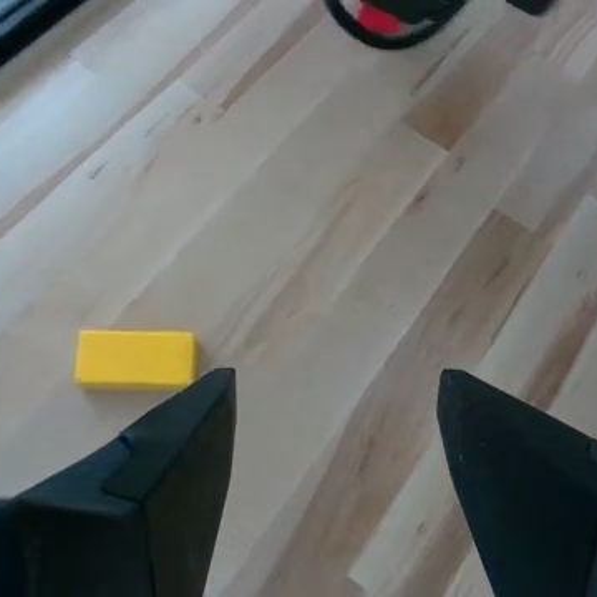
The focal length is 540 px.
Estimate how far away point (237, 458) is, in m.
0.285
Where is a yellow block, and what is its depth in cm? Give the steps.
Location: (135, 359)
Edges: (75, 359), (199, 361)
Apparent size = √((199 − 75)² + (361 − 359)²) = 124 px
Physical size ≈ 6.5 cm
Depth = focal length × physical size / apparent size = 540 × 6.5 / 124 = 28.3 cm
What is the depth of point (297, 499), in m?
0.279
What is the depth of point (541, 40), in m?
0.395
